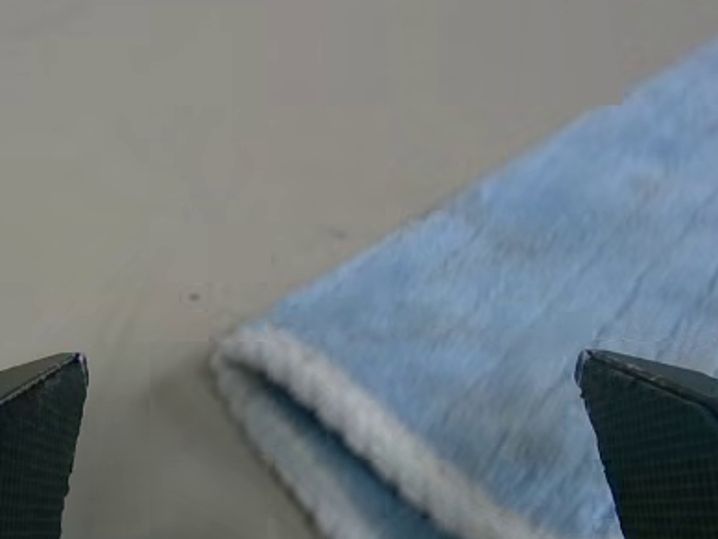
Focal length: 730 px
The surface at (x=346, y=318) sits 0.157 m from the camera.
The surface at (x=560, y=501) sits 0.130 m from the camera.
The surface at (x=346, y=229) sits 0.180 m from the camera.
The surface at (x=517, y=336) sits 0.158 m from the camera.
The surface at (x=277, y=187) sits 0.191 m from the camera.
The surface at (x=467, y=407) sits 0.143 m from the camera.
